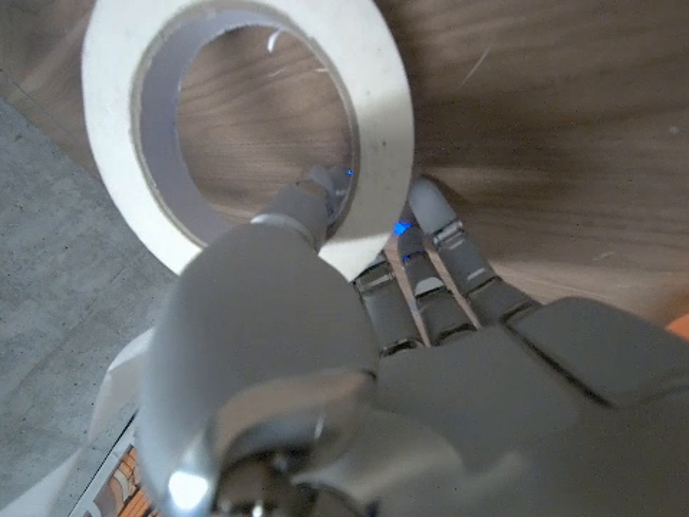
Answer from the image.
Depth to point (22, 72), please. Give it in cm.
32.7

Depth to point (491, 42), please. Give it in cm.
8.6

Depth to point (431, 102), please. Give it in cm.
10.7

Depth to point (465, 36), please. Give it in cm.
8.7

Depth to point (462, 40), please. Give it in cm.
8.9

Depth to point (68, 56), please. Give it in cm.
23.9

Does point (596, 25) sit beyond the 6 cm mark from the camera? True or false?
true

